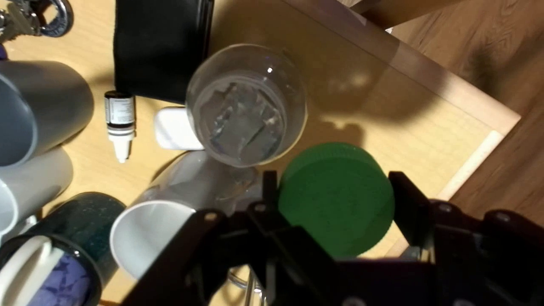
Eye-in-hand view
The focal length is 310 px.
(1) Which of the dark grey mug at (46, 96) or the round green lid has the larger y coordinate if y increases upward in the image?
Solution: the dark grey mug
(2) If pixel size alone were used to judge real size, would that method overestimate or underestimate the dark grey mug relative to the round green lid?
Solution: underestimate
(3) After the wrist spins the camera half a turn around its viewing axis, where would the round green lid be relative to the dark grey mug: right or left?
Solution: left
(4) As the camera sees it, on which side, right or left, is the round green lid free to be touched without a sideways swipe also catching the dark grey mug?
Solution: right
